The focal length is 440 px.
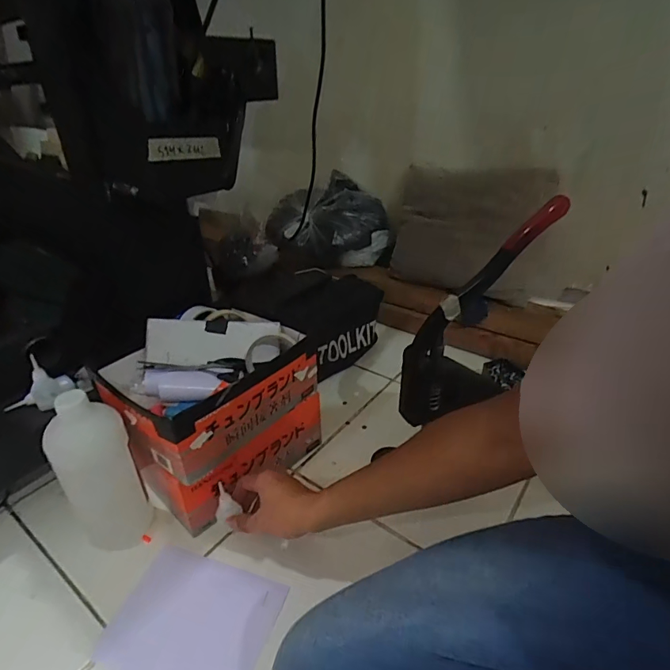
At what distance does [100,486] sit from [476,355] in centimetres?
75.0

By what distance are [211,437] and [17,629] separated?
0.984ft

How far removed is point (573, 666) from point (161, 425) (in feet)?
1.426

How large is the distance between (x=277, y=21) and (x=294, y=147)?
38.4 centimetres

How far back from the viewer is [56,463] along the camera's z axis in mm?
503

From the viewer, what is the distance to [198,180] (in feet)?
1.881

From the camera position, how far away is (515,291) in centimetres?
92.8

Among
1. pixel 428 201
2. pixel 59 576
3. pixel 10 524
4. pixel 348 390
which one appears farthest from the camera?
pixel 428 201

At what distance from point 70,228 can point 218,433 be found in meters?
0.377

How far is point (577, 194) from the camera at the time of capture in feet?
2.973

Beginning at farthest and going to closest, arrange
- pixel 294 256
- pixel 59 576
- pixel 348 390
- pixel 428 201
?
pixel 294 256 > pixel 428 201 > pixel 348 390 > pixel 59 576

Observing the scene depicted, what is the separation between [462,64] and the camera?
24.37 inches

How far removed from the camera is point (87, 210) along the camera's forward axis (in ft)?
2.028

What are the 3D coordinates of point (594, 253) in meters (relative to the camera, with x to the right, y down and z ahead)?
(0.604, -0.191, 1.024)

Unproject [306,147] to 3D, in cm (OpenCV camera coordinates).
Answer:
(-6.9, -46.3, 108.7)

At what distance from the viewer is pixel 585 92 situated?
2.643 feet

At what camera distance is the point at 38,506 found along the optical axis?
640mm

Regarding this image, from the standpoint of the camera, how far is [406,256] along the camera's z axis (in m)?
1.036

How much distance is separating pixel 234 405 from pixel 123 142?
0.350 m

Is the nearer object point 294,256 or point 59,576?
point 59,576

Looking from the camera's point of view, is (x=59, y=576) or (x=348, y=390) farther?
(x=348, y=390)

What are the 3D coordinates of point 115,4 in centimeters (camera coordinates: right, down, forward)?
(-22.7, -34.2, 45.5)

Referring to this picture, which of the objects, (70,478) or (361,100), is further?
(361,100)
